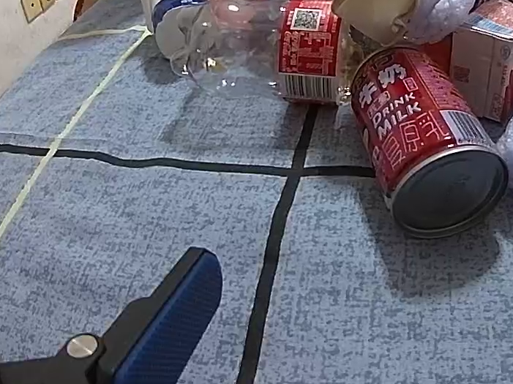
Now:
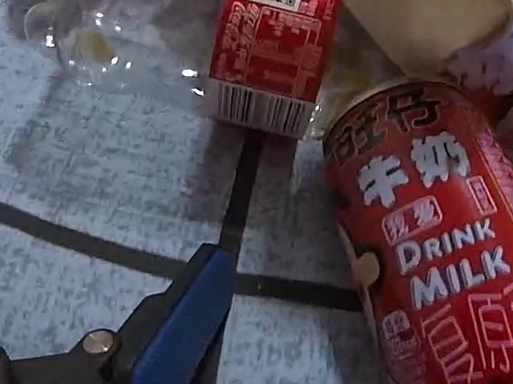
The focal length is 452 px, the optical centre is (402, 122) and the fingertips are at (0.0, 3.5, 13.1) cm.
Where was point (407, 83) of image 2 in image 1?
[382, 50]
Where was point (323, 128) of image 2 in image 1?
[346, 90]
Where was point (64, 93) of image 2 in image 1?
[194, 103]
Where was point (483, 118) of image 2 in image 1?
[424, 55]
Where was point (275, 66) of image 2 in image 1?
[311, 60]
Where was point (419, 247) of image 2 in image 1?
[380, 113]
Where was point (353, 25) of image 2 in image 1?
[351, 30]
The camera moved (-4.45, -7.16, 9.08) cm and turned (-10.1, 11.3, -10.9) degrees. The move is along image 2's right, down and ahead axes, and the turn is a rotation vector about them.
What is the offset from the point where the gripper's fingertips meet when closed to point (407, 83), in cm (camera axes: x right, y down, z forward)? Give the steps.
Match in image 1: (382, 50)
Lens distortion: small
Without the rotation = (382, 50) rotated by (10.1, -11.3, 10.9) degrees = (311, -49)
Disparity in y = -49 - 83 = -132 px
Pixels from centre = -49 - 122 = -171 px
Depth = (focal length * move down - pixels from centre * move ahead) / disparity = (452 * (-7.16) - (-171) * 9.08) / (-132) = (-3236.32 - (-1552.68)) / (-132) = -1683.64 / (-132) = 12.8 cm
Right of the camera = (x - centre x) * depth / focal length = (407 - 402) * 12.8 / 452 = 0.1 cm
Down from the camera = (y - centre y) * depth / focal length = (83 - 122) * 12.8 / 452 = -1.1 cm
From the fingertips = (right, down, depth) - fingertips = (0.1, -1.1, 12.8) - (0.0, 3.5, 13.1) = (0.1, -4.6, -0.3) cm
Between the fingers? no
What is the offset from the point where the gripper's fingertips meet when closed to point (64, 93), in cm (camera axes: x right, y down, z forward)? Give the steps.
Match in image 1: (194, 103)
Lens distortion: large, but it has little effect on this depth
Without the rotation = (194, 103) rotated by (10.1, -11.3, 10.9) degrees = (81, -41)
Disparity in y = -41 - 93 = -134 px
Pixels from centre = -41 - 122 = -163 px
Depth = (focal length * move down - pixels from centre * move ahead) / disparity = (452 * (-7.16) - (-163) * 9.08) / (-134) = (-3236.32 - (-1480.04)) / (-134) = -1756.28 / (-134) = 13.1 cm
Right of the camera ~ -12.4 cm
Down from the camera ~ -1.0 cm
From the fingertips = (right, down, depth) - fingertips = (-12.4, -1.0, 13.1) - (0.0, 3.5, 13.1) = (-12.4, -4.5, 0.0) cm
Between the fingers? no
